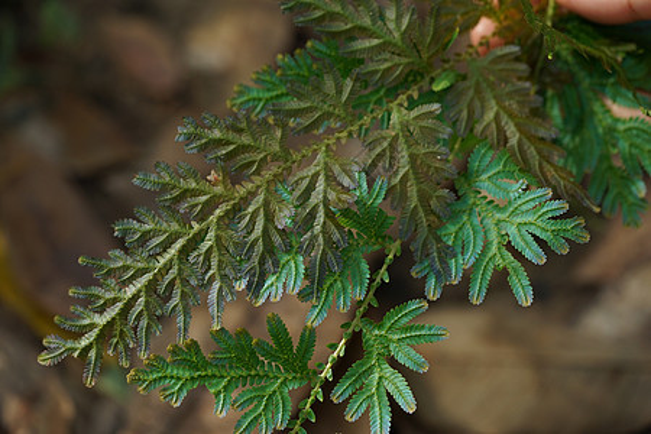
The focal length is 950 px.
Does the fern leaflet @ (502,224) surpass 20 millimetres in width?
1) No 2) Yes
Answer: 2)
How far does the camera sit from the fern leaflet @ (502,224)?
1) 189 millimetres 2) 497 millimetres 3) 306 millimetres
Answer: 3)
